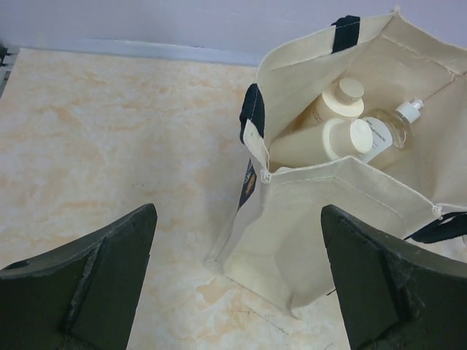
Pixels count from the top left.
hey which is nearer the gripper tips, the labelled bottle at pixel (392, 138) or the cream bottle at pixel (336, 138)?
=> cream bottle
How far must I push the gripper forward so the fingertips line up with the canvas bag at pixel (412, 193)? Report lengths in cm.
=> 3.7
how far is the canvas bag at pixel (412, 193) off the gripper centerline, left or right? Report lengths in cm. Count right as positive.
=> 12.1
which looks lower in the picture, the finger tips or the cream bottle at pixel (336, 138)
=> the finger tips
